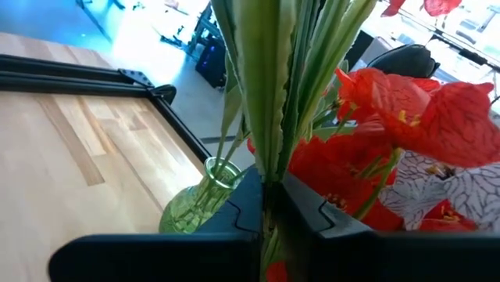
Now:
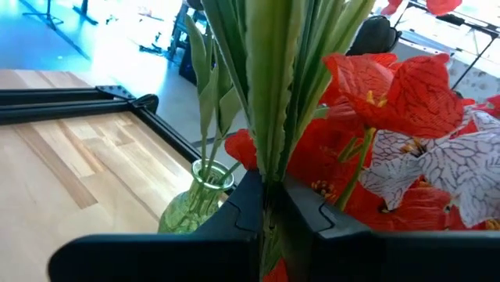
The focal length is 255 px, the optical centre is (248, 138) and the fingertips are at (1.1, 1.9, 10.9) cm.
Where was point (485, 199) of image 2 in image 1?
out of view
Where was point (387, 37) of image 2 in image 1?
[427, 65]
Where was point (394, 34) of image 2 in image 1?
[433, 64]
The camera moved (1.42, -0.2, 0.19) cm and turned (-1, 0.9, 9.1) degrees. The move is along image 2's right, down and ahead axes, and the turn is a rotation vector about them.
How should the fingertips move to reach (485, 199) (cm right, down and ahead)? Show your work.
Same point in image 1: out of view, so can't triangulate
Depth by eye ≈ 9.7 cm
Right of the camera = (x − centre x) × depth ÷ focal length = (485 − 248) × 9.7 ÷ 255 = 9.0 cm
Down from the camera = (y − centre y) × depth ÷ focal length = (199 − 138) × 9.7 ÷ 255 = 2.3 cm
Offset = (right, down, depth) − fingertips = (9.0, 2.3, 9.7) − (1.1, 1.9, 10.9) = (7.9, 0.4, -1.2) cm
Would closing now pinch that exact spot? no
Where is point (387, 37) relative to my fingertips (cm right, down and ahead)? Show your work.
Same point in image 1: (427, 65)
Lens distortion: small
With the camera's turn undone = (427, 65) rotated by (1, -0.9, -9.1) degrees = (408, 34)
Parallax in x = 408 − 387 = 21 px
Pixels from centre = 408 − 248 = 160 px
Depth = (focal length × move right − pixels from centre × move ahead) ÷ parallax = (255 × 1.42 − 160 × 0.19) ÷ 21 = (362.1 − 30.4) ÷ 21 = 331.7 ÷ 21 = 15.8 cm
Right of the camera ≈ 8.7 cm
Down from the camera ≈ -6.4 cm
Offset = (right, down, depth) − fingertips = (8.7, -6.4, 15.8) − (1.1, 1.9, 10.9) = (7.6, -8.3, 4.9) cm
Would closing now pinch that exact spot? no
